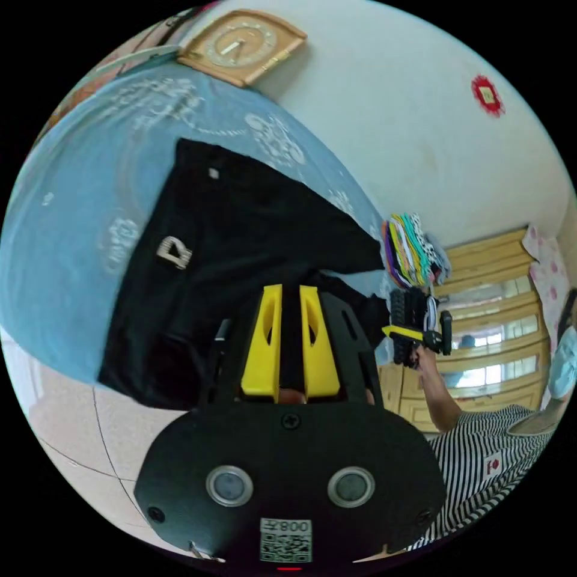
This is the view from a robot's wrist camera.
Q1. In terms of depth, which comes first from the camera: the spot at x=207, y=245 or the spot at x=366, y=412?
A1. That would be the spot at x=366, y=412.

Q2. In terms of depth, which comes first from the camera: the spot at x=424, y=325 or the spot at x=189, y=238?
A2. That would be the spot at x=189, y=238.

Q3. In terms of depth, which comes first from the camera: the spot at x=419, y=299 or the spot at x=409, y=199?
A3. That would be the spot at x=419, y=299.

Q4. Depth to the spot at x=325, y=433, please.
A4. That's 1.7 inches.

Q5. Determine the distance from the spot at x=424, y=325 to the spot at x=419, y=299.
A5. About 6.1 inches.

